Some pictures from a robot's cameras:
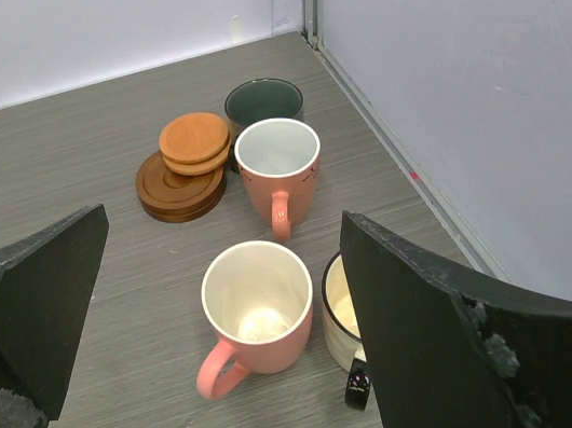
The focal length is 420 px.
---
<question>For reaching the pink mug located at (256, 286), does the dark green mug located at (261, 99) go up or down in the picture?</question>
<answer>Down</answer>
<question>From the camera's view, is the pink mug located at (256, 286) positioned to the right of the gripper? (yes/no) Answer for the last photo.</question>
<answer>Yes</answer>
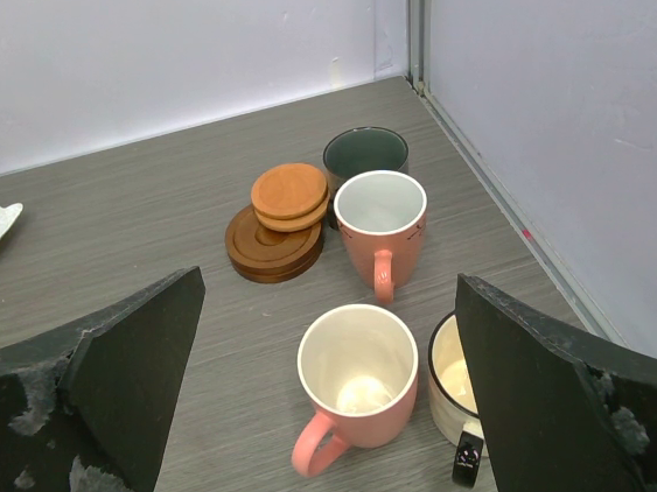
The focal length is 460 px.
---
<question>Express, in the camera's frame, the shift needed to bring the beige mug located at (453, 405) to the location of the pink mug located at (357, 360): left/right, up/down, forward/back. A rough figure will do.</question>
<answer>Left by 6 cm, then up by 1 cm, then forward by 7 cm</answer>
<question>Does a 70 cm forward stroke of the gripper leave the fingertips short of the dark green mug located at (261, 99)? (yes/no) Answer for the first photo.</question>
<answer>No</answer>
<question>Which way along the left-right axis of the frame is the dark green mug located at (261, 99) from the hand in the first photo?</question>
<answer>Right</answer>
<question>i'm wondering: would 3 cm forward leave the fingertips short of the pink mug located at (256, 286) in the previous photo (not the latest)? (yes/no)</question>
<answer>Yes</answer>
